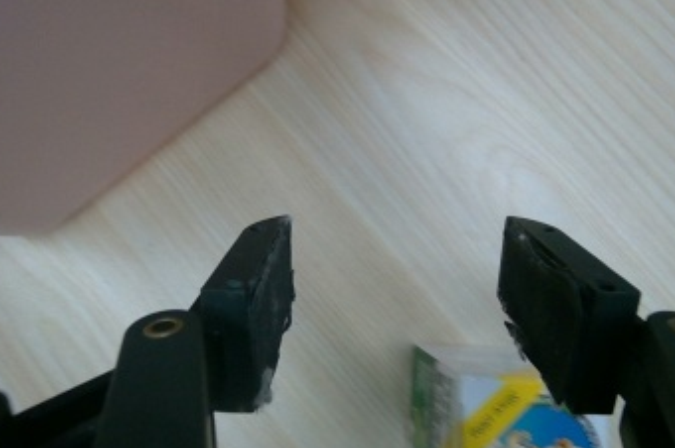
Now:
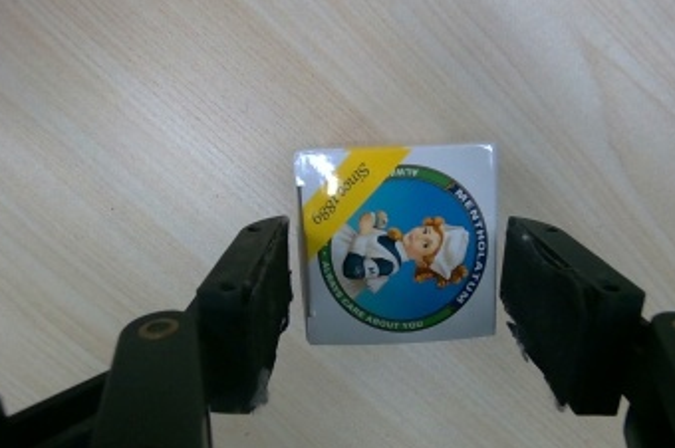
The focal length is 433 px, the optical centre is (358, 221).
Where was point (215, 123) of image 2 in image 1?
[326, 313]
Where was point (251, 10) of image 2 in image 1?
[370, 229]
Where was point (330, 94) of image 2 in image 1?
[425, 299]
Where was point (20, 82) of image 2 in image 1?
[165, 258]
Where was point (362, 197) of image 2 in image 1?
[510, 416]
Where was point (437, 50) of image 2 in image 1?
hidden
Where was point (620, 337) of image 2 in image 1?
on the gripper
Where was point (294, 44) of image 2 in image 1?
[401, 258]
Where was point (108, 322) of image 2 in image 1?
out of view
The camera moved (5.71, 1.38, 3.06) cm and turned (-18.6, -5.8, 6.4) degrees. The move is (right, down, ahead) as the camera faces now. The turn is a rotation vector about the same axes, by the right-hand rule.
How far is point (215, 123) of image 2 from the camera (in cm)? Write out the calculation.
Match in image 1: (326, 313)
Lens distortion: small
Corrected for the turn = (326, 313) rotated by (18.6, 5.8, -6.4) degrees = (373, 171)
Disparity in x = 373 - 215 = 158 px
Pixels from centre = 373 - 358 = 15 px
Depth = (focal length * move right - pixels from centre * move ahead) / disparity = (433 * 5.71 - 15 * 3.06) / 158 = (2472.43 - 45.9) / 158 = 2426.53 / 158 = 15.4 cm
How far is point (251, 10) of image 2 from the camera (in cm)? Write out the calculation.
Match in image 1: (370, 229)
Lens distortion: small
Corrected for the turn = (370, 229) rotated by (18.6, 5.8, -6.4) degrees = (409, 80)
Disparity in x = 409 - 251 = 158 px
Pixels from centre = 409 - 358 = 51 px
Depth = (focal length * move right - pixels from centre * move ahead) / disparity = (433 * 5.71 - 51 * 3.06) / 158 = (2472.43 - 156.06) / 158 = 2316.37 / 158 = 14.7 cm
